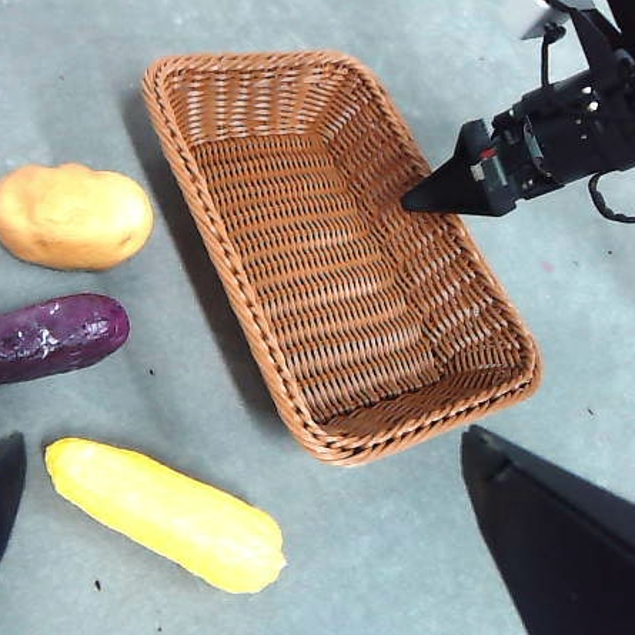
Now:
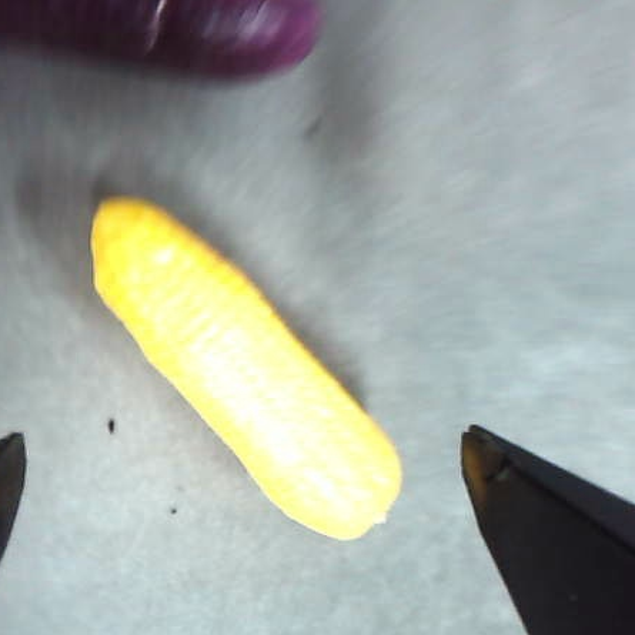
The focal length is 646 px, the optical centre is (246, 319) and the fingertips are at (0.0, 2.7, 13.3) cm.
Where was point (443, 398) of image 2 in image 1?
[301, 490]
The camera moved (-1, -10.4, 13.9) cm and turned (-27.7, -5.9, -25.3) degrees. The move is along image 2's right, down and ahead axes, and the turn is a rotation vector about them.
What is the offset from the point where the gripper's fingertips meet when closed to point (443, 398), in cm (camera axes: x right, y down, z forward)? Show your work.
Same point in image 1: (301, 490)
Lens distortion: small
Corrected for the turn = (301, 490) rotated by (27.7, 5.9, 25.3) degrees = (357, 204)
Disparity in y = 204 - 398 = -194 px
Pixels from centre = 204 - 319 = -115 px
Depth = (focal length * move down - pixels from centre * move ahead) / disparity = (646 * (-10.4) - (-115) * 13.9) / (-194) = (-6718.4 - (-1598.5)) / (-194) = -5119.9 / (-194) = 26.4 cm
Right of the camera = (x - centre x) * depth / focal length = (443 - 246) * 26.4 / 646 = 8.1 cm
Down from the camera = (y - centre y) * depth / focal length = (398 - 319) * 26.4 / 646 = 3.2 cm
Offset = (right, down, depth) - fingertips = (8.1, 3.2, 26.4) - (0.0, 2.7, 13.3) = (8.1, 0.5, 13.1) cm
Between the fingers? no
